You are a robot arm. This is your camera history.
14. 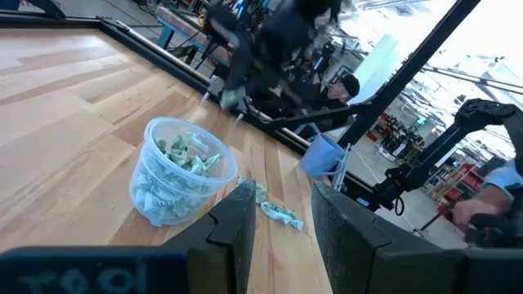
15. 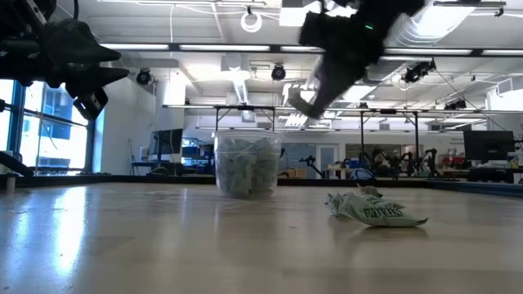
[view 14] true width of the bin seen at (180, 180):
0.115 meters
